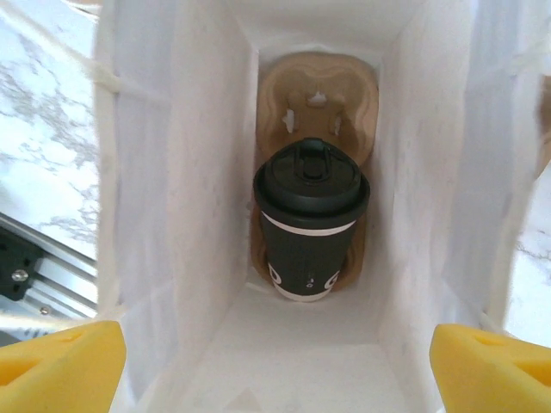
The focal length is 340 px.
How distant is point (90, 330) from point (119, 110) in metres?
0.067

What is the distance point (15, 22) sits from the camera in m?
0.360

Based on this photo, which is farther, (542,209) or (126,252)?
(542,209)

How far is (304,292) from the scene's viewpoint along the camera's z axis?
292 millimetres

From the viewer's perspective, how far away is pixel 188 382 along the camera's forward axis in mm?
172

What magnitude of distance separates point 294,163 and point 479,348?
193mm

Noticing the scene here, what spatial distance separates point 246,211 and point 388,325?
0.151m

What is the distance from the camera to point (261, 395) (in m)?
0.165

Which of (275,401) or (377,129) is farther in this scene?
(377,129)

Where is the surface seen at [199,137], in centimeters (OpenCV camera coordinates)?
(-4.1, -3.9, 18.4)

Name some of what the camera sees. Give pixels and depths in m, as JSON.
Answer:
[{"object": "brown pulp-card tray", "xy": [318, 95], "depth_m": 0.320}, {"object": "satin black plastic lid", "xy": [310, 185], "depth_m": 0.237}, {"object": "white paper bag", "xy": [172, 172], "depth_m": 0.155}, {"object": "takeout coffee", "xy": [306, 249], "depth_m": 0.250}]

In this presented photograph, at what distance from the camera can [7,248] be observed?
0.383 meters

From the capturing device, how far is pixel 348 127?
1.031 ft

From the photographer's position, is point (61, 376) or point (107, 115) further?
point (107, 115)

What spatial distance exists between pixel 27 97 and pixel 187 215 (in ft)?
1.064

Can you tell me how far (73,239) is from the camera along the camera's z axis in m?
0.386

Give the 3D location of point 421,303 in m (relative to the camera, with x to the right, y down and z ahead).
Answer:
(0.073, 0.047, 0.168)

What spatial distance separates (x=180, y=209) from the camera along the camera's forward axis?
167 mm
